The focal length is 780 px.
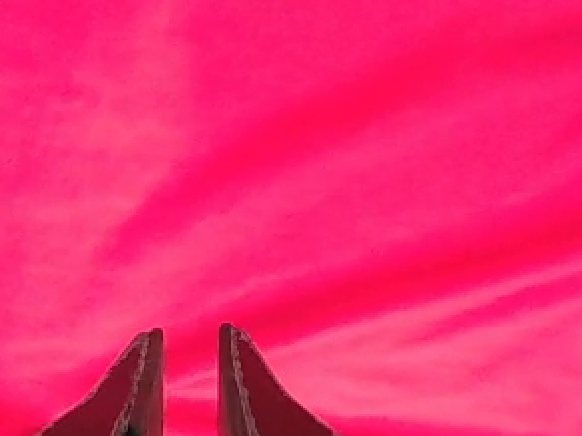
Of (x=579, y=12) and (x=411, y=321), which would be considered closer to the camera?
(x=579, y=12)

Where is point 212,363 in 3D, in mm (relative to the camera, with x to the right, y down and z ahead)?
(-28, 51, 269)

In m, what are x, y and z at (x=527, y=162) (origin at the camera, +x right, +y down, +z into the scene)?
(0.066, -0.016, 0.231)

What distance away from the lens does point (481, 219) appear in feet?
0.798

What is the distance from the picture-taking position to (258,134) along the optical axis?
0.711ft

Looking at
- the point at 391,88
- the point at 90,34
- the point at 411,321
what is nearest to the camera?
the point at 90,34

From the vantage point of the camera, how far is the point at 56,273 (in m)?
0.241

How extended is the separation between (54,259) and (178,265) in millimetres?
39

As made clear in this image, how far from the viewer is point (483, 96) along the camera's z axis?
21.7 cm

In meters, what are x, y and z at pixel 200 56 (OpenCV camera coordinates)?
(-0.024, -0.041, 0.200)

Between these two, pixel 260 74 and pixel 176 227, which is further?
pixel 176 227

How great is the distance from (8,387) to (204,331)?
7.7 cm

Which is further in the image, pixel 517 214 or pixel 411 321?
pixel 411 321

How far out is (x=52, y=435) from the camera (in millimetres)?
90

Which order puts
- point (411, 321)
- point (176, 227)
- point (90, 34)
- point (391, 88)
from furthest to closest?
point (411, 321), point (176, 227), point (391, 88), point (90, 34)

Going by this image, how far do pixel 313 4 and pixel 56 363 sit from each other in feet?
0.504

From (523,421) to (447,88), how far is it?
158mm

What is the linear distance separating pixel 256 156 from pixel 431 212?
57 millimetres

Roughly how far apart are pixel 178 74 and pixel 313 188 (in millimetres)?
53

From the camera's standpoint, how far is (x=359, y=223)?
0.786 feet

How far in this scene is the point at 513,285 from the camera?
258 mm

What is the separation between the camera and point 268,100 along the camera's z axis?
211 millimetres

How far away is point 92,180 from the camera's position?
22.0cm
